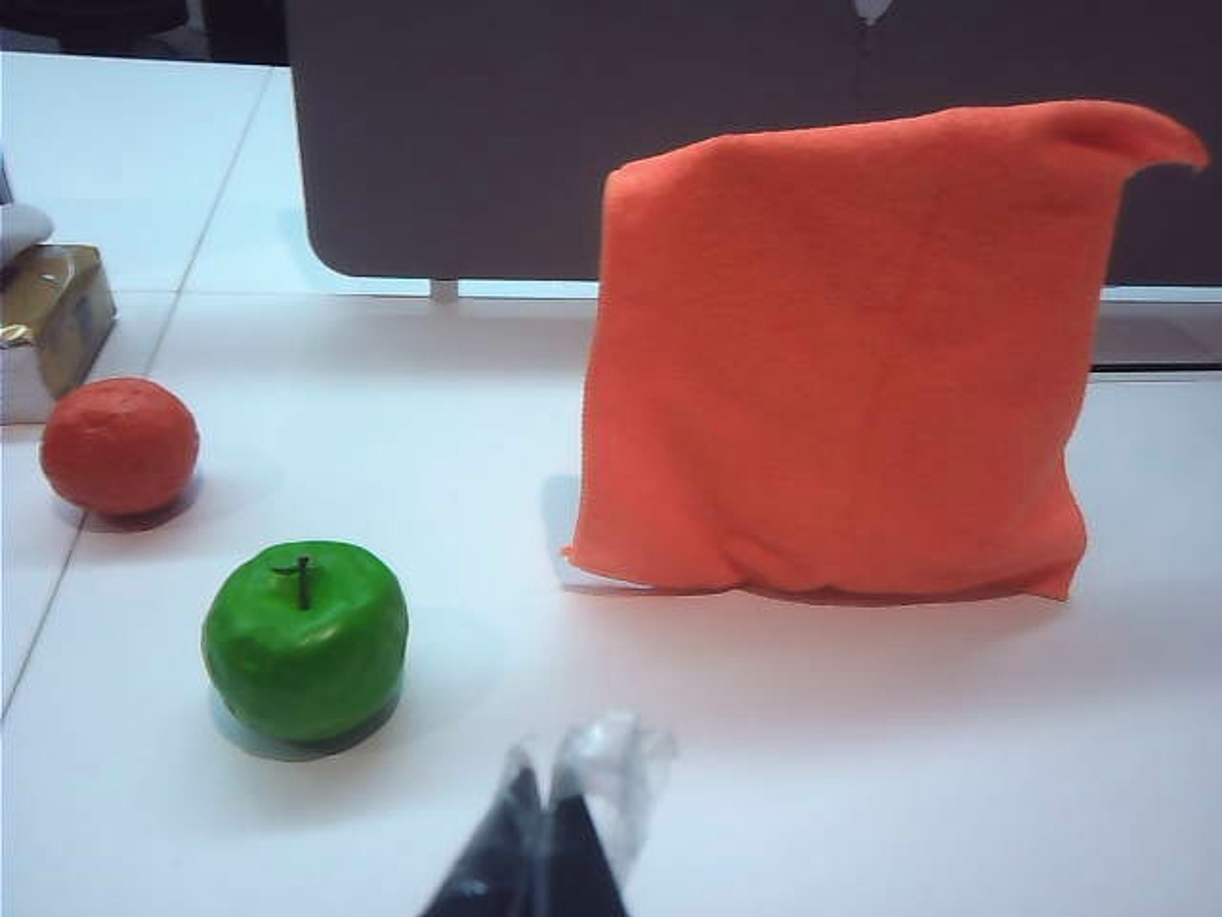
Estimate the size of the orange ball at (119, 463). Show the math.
Actual size ≈ 7.0 cm
Opposite edges: (119, 379), (119, 514)
Size in the image = 514 - 379 = 135 px
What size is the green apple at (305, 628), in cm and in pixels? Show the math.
Actual size ≈ 8.2 cm
Opposite edges: (305, 541), (305, 742)
Size in the image = 742 - 541 = 201 px
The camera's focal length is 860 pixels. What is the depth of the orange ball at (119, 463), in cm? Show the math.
Depth = focal length * actual size / size in the image = 860 * 7.0 / 135 = 44.6 cm
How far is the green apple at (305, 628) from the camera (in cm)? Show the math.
Depth = focal length * actual size / size in the image = 860 * 8.2 / 201 = 35.1 cm
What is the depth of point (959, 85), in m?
0.694
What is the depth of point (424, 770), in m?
0.369
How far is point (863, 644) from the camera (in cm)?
45.6
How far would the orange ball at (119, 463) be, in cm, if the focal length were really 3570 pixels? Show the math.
Depth = focal length * actual size / size in the image = 3570 * 7.0 / 135 = 185.1 cm
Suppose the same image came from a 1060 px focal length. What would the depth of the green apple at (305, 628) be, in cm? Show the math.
Depth = focal length * actual size / size in the image = 1060 * 8.2 / 201 = 43.2 cm
